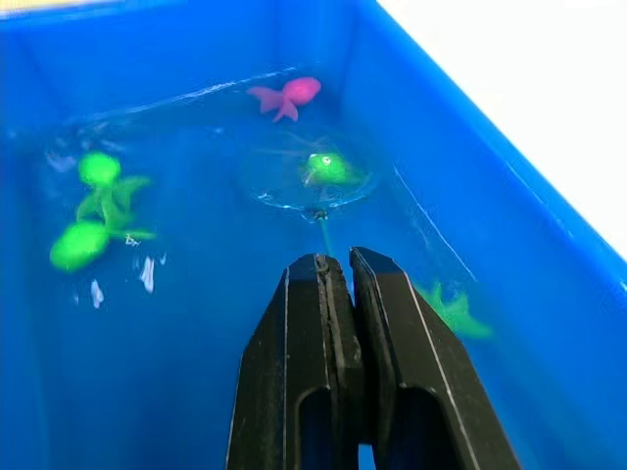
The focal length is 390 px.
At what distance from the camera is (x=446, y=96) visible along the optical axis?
146mm

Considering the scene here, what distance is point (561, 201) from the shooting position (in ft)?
0.401

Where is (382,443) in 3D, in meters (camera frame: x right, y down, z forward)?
(0.011, 0.034, 0.060)

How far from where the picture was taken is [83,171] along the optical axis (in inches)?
6.85

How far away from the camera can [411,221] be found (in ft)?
0.576

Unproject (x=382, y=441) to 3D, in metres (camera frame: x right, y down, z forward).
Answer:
(0.011, 0.033, 0.060)

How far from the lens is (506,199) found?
0.133 metres

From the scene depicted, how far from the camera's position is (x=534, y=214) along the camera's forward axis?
0.409 ft

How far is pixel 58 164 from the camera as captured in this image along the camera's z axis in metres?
0.188

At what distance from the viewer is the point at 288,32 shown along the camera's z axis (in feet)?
0.658

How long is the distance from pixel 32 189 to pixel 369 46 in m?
0.171

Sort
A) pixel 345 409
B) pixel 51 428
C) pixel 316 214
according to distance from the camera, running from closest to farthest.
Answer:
pixel 345 409 < pixel 51 428 < pixel 316 214

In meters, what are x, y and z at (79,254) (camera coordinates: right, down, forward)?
(-0.094, 0.009, 0.154)

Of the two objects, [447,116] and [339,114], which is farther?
[339,114]

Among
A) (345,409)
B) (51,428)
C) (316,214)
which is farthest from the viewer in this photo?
(316,214)

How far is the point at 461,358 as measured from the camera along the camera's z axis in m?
0.061

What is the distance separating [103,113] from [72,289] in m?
0.101

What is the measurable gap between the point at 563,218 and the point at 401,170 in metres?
0.078

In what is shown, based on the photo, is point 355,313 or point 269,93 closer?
point 355,313

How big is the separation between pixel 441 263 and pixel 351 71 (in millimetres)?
108

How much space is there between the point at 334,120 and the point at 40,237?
0.498ft

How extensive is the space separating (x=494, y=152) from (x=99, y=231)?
0.517 ft

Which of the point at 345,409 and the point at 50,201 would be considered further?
the point at 50,201
